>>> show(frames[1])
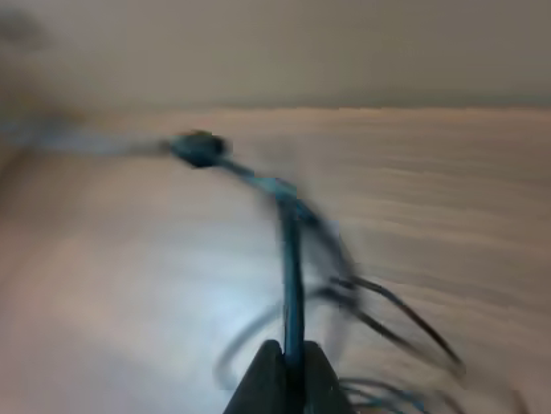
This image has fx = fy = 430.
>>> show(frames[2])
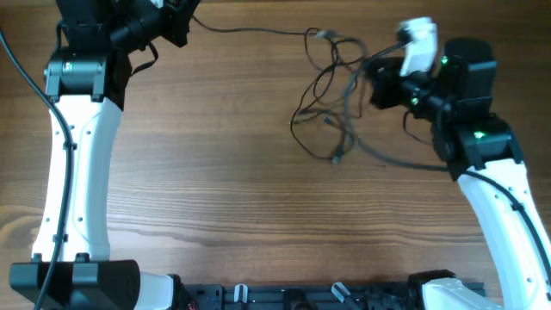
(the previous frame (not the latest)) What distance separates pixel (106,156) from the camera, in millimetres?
~760 mm.
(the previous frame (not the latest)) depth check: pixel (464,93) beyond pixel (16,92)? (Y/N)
N.
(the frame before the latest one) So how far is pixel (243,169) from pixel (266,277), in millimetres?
~176 mm.
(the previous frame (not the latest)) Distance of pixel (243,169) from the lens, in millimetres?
~589 mm.
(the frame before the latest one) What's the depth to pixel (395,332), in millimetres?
~383 mm.
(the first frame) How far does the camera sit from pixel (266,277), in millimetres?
~474 mm.
